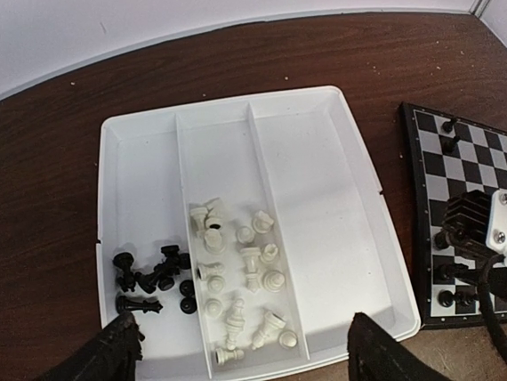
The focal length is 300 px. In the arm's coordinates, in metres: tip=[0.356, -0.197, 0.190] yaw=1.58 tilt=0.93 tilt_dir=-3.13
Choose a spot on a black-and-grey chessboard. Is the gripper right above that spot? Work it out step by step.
Black-and-grey chessboard: pixel (483, 162)
Spot straight below the gripper: (241, 328)
Gap right in the image ≈ 0.321 m
Gap up in the image ≈ 0.171 m
Image right, in the arm's axes = (cos(yaw), sin(yaw)) = (cos(1.58), sin(1.58)) = (-0.009, 1.000)
Image up, in the arm's axes = (-sin(yaw), cos(yaw)) = (-1.000, -0.009)
Move = gap right × image right + gap up × image up = 0.321 × (-0.009, 1.000) + 0.171 × (-1.000, -0.009) = (-0.174, 0.319) m
New position = tip + move = (0.356, -0.197) + (-0.174, 0.319) = (0.182, 0.122) m
Length of the move = √((-0.174)² + 0.319²) = 0.363 m
Lined up (within 0.02 m)? 0.363 ≥ 0.02, so no
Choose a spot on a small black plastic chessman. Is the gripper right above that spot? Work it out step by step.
Small black plastic chessman: pixel (123, 261)
Spot straight below the gripper: (241, 328)
Gap right in the image ≈ -0.111 m
Gap up in the image ≈ 0.055 m
Image right, in the arm's axes = (cos(yaw), sin(yaw)) = (cos(1.58), sin(1.58)) = (-0.009, 1.000)
Image up, in the arm's axes = (-sin(yaw), cos(yaw)) = (-1.000, -0.009)
Move = gap right × image right + gap up × image up = -0.111 × (-0.009, 1.000) + 0.055 × (-1.000, -0.009) = (-0.054, -0.111) m
New position = tip + move = (0.356, -0.197) + (-0.054, -0.111) = (0.302, -0.308) m
Length of the move = √((-0.054)² + (-0.111)²) = 0.123 m
Lined up (within 0.02 m)? 0.123 ≥ 0.02, so no
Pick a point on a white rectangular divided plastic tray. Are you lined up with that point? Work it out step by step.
White rectangular divided plastic tray: pixel (285, 154)
Spot straight below the gripper: (241, 328)
Gap right in the image ≈ 0.046 m
Gap up in the image ≈ 0.180 m
Image right, in the arm's axes = (cos(yaw), sin(yaw)) = (cos(1.58), sin(1.58)) = (-0.009, 1.000)
Image up, in the arm's axes = (-sin(yaw), cos(yaw)) = (-1.000, -0.009)
Move = gap right × image right + gap up × image up = 0.046 × (-0.009, 1.000) + 0.180 × (-1.000, -0.009) = (-0.180, 0.044) m
New position = tip + move = (0.356, -0.197) + (-0.180, 0.044) = (0.176, -0.153) m
Length of the move = √((-0.180)² + 0.044²) = 0.185 m
Lined up (within 0.02 m)? 0.185 ≥ 0.02, so no
